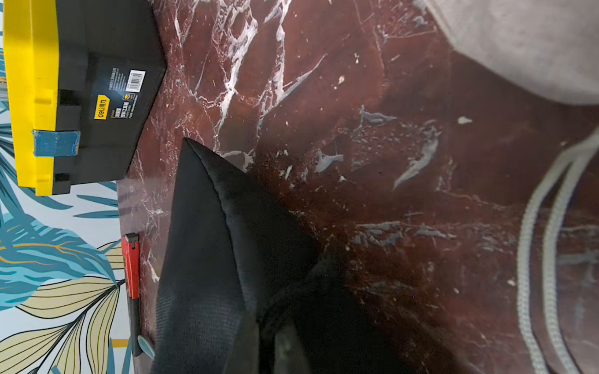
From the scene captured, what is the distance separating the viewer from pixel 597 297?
0.409 ft

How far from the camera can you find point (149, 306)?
20.85 inches

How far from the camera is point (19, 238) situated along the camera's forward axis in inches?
23.04

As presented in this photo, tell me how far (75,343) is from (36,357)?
6.8cm

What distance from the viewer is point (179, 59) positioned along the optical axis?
14.47 inches

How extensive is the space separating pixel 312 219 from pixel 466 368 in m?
0.109

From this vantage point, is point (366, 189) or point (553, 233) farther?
point (366, 189)

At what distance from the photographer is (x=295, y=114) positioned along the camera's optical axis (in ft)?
0.729

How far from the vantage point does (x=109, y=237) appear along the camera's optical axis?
704 millimetres

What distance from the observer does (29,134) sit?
37.7 centimetres

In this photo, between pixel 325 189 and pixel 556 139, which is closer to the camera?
pixel 556 139

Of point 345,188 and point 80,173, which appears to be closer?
point 345,188

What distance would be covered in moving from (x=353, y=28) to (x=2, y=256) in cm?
79.0

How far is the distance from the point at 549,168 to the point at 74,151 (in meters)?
0.556

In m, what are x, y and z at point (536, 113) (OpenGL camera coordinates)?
(0.093, 0.028, -0.128)

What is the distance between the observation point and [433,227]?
162 mm

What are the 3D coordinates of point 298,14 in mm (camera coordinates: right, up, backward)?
(-1, 120, -211)

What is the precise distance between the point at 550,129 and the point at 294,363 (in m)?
0.126

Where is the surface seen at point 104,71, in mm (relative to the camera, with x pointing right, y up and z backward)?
(-255, 140, -348)

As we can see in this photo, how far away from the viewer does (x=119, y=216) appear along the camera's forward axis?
67.2 cm

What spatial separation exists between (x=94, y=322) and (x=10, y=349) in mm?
145

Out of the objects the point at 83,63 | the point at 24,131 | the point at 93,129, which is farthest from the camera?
the point at 93,129

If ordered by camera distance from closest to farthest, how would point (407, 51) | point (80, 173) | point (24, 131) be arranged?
point (407, 51) → point (24, 131) → point (80, 173)
